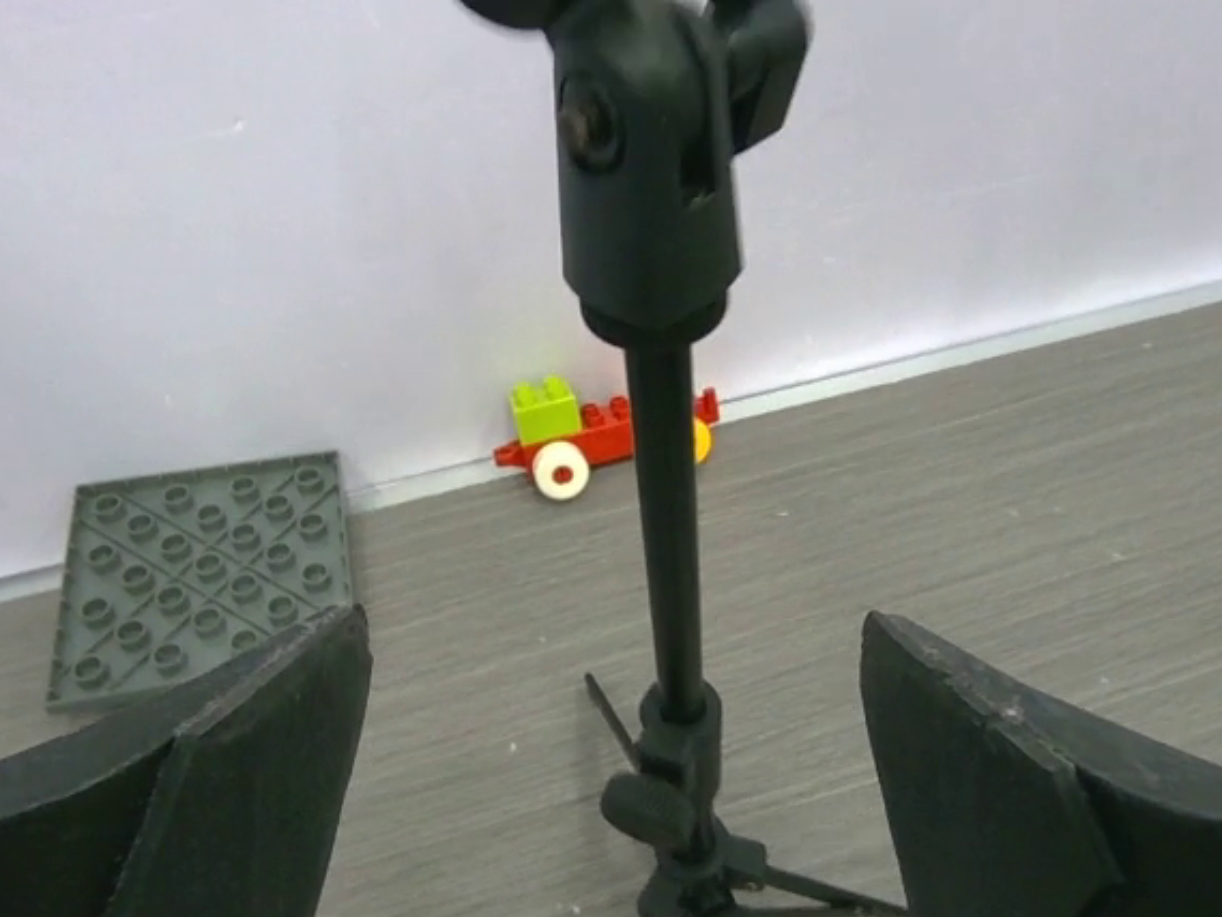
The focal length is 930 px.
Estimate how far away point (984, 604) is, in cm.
41.4
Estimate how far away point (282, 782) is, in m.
0.113
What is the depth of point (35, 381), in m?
0.418
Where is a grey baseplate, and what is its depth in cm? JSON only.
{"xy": [209, 557], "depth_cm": 44.1}
